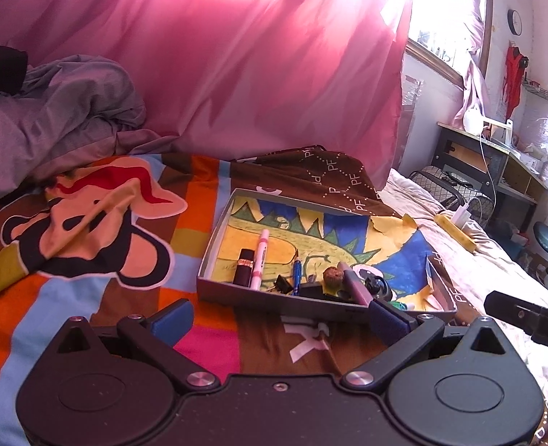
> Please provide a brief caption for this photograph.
Gripper facing a colourful cartoon-patterned blanket
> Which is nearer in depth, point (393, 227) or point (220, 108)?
Point (393, 227).
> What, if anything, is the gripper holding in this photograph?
Nothing
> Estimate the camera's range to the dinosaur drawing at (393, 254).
466 mm.
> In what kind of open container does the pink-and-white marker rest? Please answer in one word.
Tray
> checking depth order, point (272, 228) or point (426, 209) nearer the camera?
Point (272, 228).
